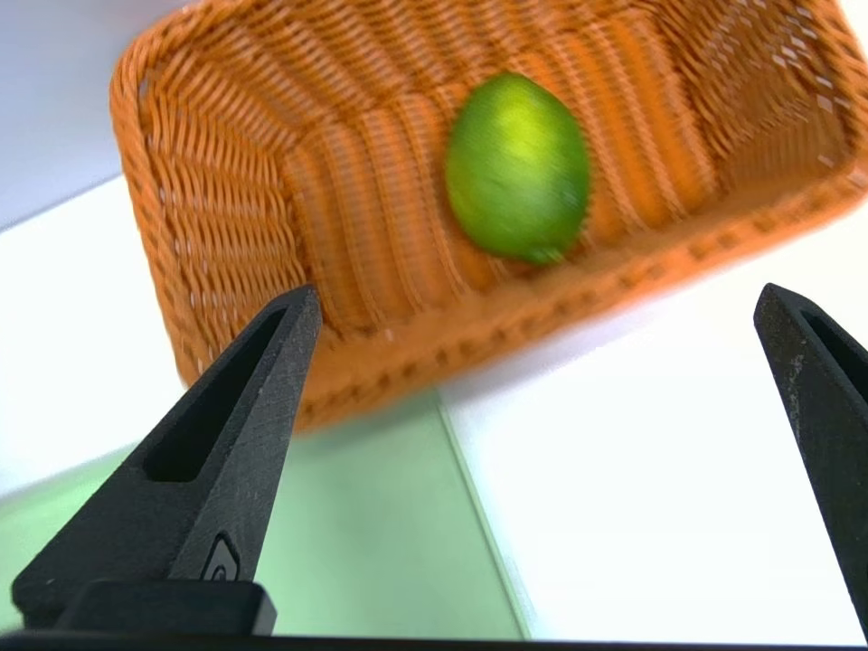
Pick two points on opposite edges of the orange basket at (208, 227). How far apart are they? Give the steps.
Real span ≈ 29.9 cm
Edges: (144, 248), (855, 39)
Apparent span = √((855 - 144)² + (248 - 39)²) = 741 px
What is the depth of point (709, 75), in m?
0.283
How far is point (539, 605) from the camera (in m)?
0.295
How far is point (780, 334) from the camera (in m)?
0.110
